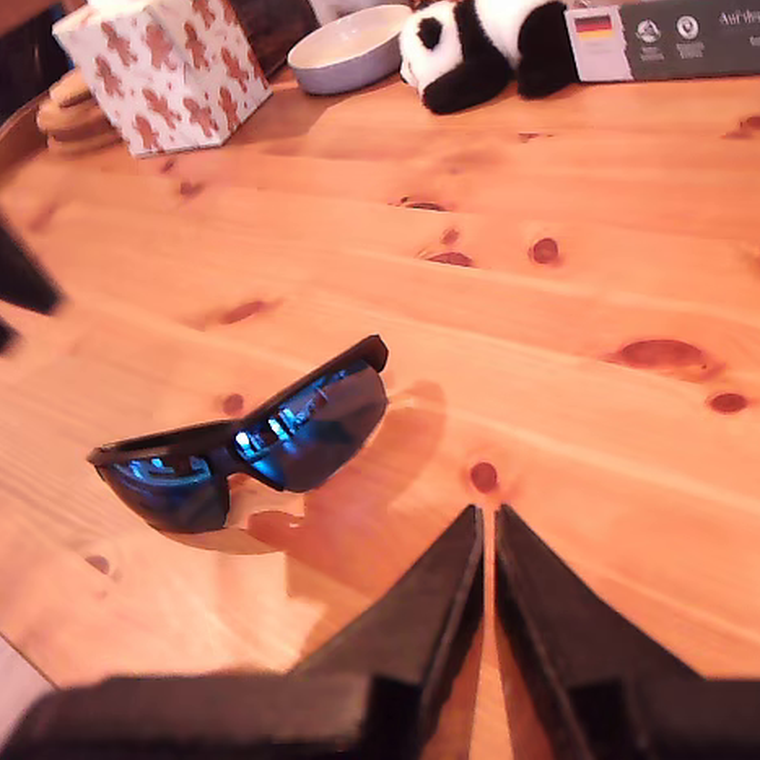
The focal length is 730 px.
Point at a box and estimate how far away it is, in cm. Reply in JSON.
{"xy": [170, 69], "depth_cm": 63.0}
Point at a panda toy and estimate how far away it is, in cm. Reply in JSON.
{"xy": [462, 48], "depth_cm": 56.9}
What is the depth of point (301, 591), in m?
0.289
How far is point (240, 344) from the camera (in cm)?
43.0
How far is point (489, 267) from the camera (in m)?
0.412
